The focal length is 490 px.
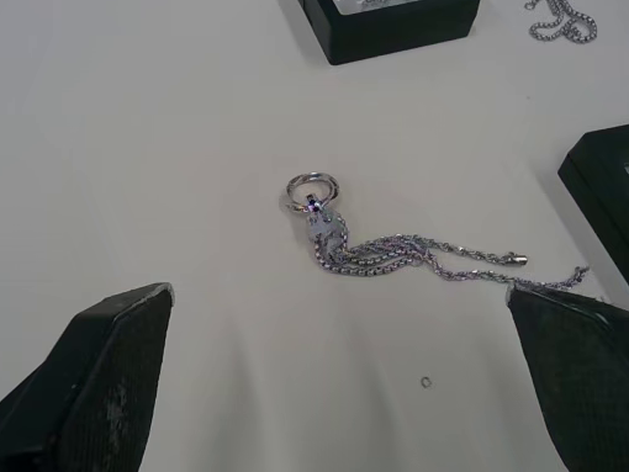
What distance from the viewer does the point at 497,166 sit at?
0.188 m

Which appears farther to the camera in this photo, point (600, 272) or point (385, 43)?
point (385, 43)

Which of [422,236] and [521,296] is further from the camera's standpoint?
[422,236]

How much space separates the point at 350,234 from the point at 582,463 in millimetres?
107

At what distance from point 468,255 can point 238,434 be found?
94 millimetres

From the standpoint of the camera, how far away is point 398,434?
0.136m

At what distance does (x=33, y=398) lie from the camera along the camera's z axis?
0.058 meters

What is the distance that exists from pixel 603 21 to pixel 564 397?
221 mm

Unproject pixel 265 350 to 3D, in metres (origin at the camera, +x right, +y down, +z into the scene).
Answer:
(-0.015, 0.035, 0.150)

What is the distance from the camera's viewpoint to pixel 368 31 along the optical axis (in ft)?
0.697

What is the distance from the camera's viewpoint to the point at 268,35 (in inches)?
9.36

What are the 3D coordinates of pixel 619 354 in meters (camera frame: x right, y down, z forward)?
(0.043, 0.017, 0.069)

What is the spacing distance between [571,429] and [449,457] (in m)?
0.059

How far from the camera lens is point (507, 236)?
171mm

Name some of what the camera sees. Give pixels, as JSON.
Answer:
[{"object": "chain", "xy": [397, 247]}]

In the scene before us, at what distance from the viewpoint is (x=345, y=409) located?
0.140 m

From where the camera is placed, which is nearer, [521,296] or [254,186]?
[521,296]

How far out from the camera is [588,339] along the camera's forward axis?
7.5 centimetres
